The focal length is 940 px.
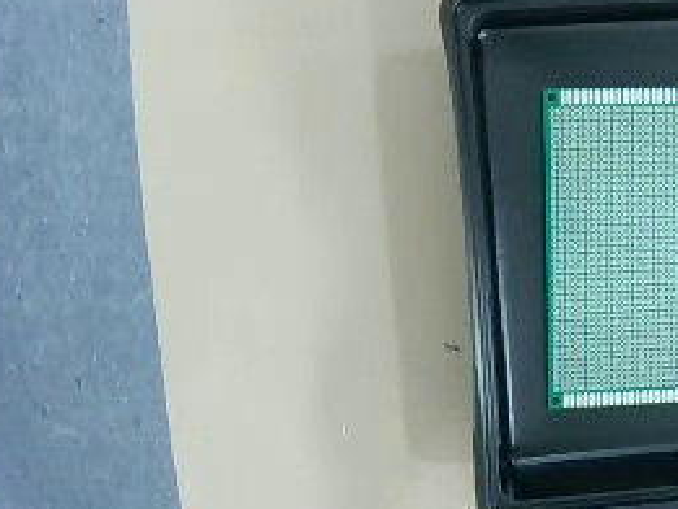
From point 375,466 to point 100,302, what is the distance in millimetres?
1010

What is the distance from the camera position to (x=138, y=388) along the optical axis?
52.07 inches

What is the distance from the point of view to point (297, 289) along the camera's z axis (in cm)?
34.7

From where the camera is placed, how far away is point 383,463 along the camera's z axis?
35.8 cm

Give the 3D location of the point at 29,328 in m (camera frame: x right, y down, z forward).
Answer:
(-0.457, 0.103, 1.326)

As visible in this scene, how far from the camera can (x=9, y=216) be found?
129.4 cm

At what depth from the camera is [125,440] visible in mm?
1343

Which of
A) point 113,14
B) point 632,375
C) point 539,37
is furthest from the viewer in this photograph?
point 113,14

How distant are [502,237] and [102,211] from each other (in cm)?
102.2

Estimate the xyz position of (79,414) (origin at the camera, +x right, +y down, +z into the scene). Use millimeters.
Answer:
(-390, 232, 1345)

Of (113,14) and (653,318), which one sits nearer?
(653,318)

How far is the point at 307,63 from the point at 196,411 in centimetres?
14.0

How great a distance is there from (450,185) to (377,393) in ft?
0.274

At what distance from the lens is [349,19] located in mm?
325

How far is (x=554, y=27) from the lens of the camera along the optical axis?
1.022 feet

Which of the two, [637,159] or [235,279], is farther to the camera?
[235,279]

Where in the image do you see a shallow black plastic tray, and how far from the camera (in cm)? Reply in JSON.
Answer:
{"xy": [502, 273], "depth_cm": 33.2}

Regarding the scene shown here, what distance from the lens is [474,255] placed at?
0.985 ft
